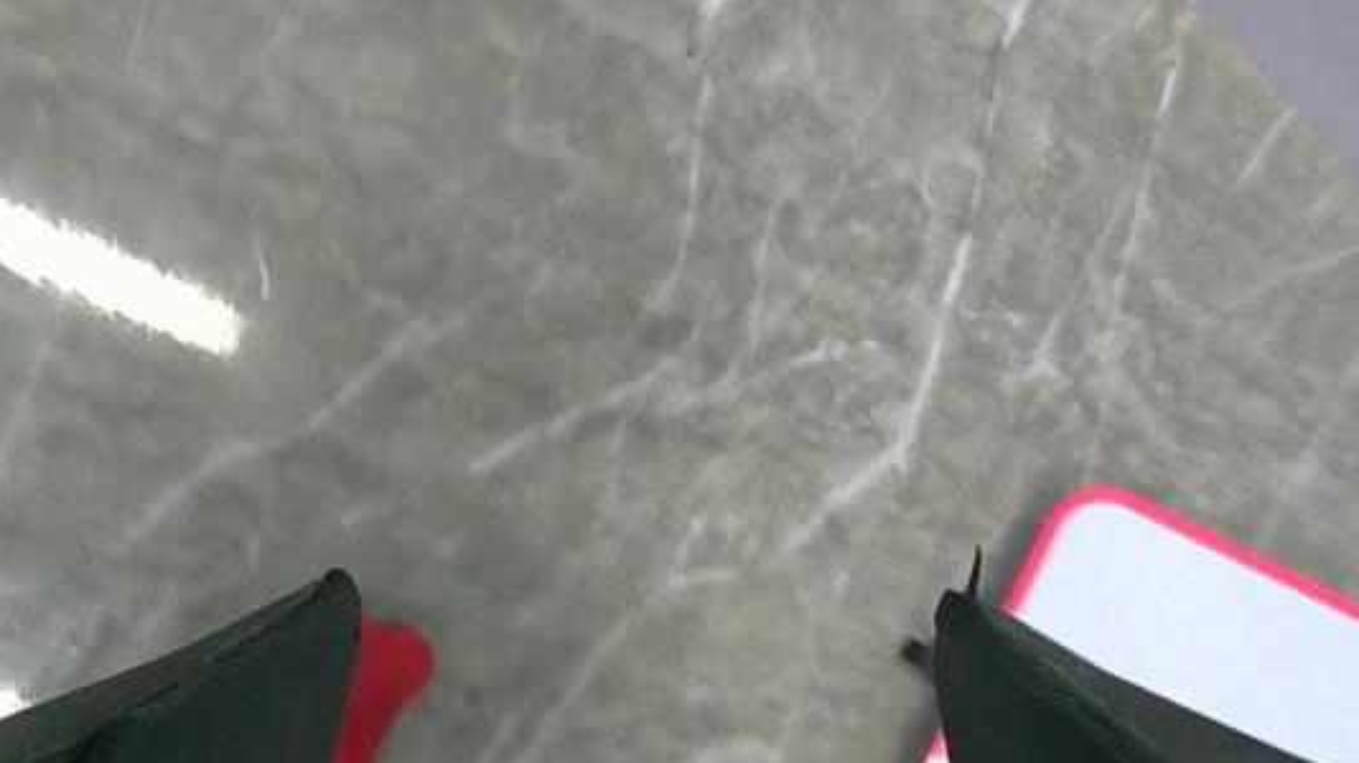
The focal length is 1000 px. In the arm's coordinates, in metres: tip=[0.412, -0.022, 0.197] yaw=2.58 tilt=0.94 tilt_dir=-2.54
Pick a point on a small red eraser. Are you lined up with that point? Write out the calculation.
Small red eraser: at (395, 654)
Spot straight below the gripper: (385, 520)
Gap right in the picture ≈ -0.002 m
Gap up in the picture ≈ -0.039 m
Picture right, in the arm's axes = (cos(yaw), sin(yaw)) = (cos(2.58), sin(2.58)) = (-0.846, 0.533)
Picture up, in the arm's axes = (-sin(yaw), cos(yaw)) = (-0.533, -0.846)
Move = gap right × picture right + gap up × picture up = -0.002 × (-0.846, 0.533) + (-0.039) × (-0.533, -0.846) = (0.022, 0.032) m
New position = tip + move = (0.412, -0.022) + (0.022, 0.032) = (0.434, 0.010) m
Length of the move = √(0.022² + 0.032²) = 0.039 m
Lined up (within 0.02 m)? 0.039 ≥ 0.02, so no
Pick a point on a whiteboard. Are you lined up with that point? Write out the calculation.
Whiteboard: at (1182, 611)
Spot straight below the gripper: (385, 520)
Gap right in the picture ≈ 0.302 m
Gap up in the picture ≈ -0.040 m
Picture right, in the arm's axes = (cos(yaw), sin(yaw)) = (cos(2.58), sin(2.58)) = (-0.846, 0.533)
Picture up, in the arm's axes = (-sin(yaw), cos(yaw)) = (-0.533, -0.846)
Move = gap right × picture right + gap up × picture up = 0.302 × (-0.846, 0.533) + (-0.040) × (-0.533, -0.846) = (-0.234, 0.195) m
New position = tip + move = (0.412, -0.022) + (-0.234, 0.195) = (0.178, 0.173) m
Length of the move = √((-0.234)² + 0.195²) = 0.305 m
Lined up (within 0.02 m)? 0.305 ≥ 0.02, so no
